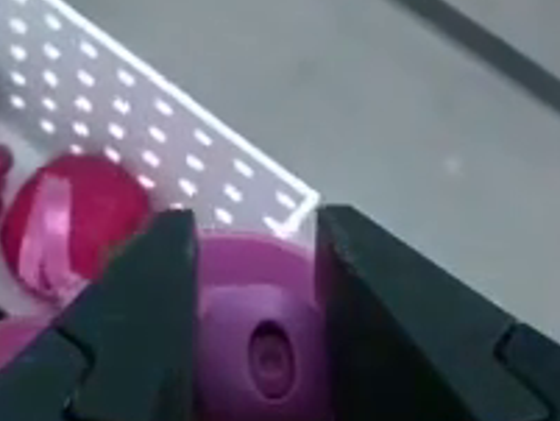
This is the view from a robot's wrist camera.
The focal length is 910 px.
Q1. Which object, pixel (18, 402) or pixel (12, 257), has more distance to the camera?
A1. Pixel (12, 257)

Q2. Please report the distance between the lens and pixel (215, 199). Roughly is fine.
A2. 380 mm

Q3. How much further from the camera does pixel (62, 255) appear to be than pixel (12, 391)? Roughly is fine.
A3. 310 mm

